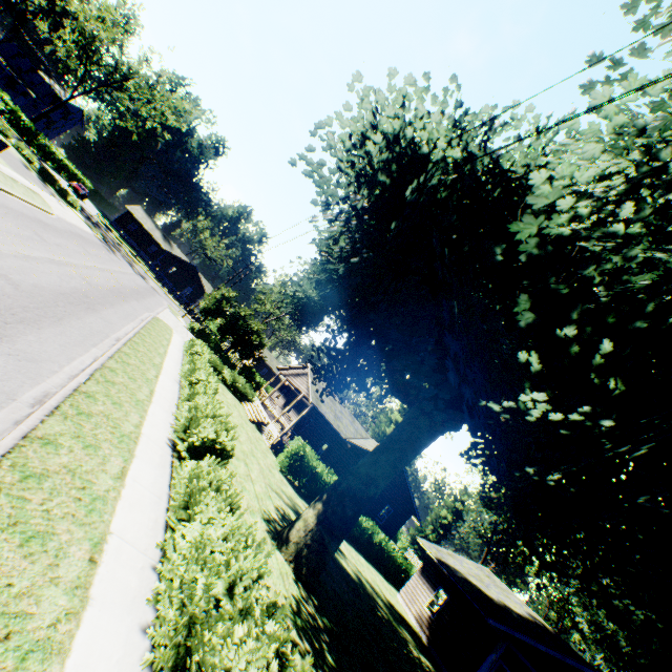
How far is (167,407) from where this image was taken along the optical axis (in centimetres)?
1239

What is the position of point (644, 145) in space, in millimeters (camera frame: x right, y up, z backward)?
(5682, 3514, -6195)

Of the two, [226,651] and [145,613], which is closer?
[226,651]

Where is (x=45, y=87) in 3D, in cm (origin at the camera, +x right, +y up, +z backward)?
(-5093, 4356, -5894)

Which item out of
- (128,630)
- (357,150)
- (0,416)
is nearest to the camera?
(128,630)

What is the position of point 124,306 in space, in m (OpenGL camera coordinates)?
(-12.56, 1.78, -19.95)

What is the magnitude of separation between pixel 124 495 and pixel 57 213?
26.9 m

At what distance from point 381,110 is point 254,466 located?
16.1m

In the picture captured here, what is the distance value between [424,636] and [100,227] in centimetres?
5326

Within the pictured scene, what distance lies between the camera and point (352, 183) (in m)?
11.0

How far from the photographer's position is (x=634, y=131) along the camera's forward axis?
225 inches

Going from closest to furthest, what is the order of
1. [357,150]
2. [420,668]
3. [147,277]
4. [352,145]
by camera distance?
[357,150] → [352,145] → [420,668] → [147,277]

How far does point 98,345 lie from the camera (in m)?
11.6

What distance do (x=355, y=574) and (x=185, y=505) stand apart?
13.8 meters

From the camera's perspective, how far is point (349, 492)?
468 inches

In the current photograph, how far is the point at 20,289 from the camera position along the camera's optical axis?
9.83 metres

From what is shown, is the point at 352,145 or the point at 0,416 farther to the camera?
the point at 352,145

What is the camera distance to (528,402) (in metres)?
6.17

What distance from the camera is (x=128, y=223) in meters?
63.6

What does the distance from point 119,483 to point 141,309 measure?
20.2 meters

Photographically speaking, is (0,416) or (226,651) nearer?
(226,651)

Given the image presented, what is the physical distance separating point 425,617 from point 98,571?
22.4 m

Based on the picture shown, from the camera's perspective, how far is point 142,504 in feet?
22.2
